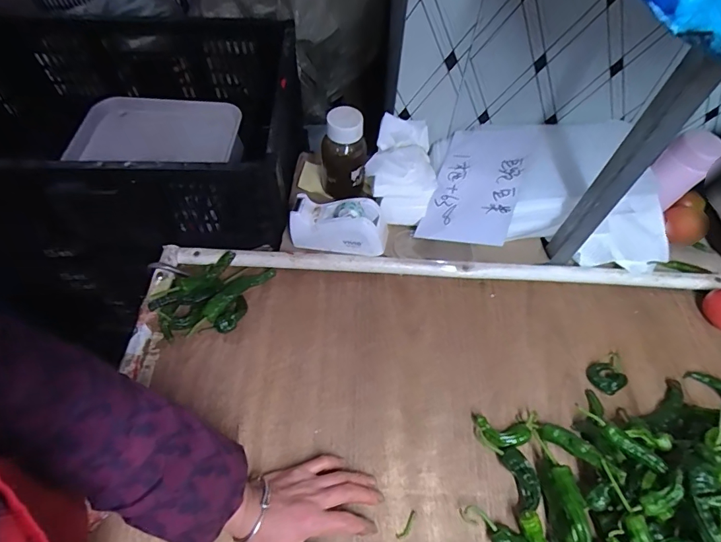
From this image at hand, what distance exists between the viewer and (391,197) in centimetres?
63.9

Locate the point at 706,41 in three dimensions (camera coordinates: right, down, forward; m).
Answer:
(0.248, -0.164, 0.303)

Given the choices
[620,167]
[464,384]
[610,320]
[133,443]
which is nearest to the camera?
[133,443]

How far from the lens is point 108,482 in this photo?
354mm

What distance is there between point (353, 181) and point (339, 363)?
29.9cm

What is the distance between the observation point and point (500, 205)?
619mm

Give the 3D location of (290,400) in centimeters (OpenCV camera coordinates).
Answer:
(-9.1, 16.7, 54.9)

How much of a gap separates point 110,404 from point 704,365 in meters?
0.731

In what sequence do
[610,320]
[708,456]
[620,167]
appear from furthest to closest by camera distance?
1. [610,320]
2. [620,167]
3. [708,456]

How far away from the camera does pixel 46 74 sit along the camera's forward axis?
96.8 cm

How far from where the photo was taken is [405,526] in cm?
47.5

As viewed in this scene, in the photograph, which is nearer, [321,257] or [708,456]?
[708,456]

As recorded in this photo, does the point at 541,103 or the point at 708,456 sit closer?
the point at 708,456

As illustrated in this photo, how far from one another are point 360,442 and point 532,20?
603 mm

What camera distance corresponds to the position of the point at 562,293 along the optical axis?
0.648 metres

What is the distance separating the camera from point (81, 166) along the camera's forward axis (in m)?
0.597

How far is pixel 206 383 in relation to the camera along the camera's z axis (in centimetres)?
55.4

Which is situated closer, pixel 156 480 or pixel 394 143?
pixel 156 480

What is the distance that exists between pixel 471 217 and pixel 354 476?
0.387 meters

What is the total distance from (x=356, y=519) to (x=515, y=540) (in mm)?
174

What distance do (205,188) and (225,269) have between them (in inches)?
4.81

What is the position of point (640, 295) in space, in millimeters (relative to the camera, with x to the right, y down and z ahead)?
(428, 37, 649)

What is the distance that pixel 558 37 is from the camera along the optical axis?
0.596 metres
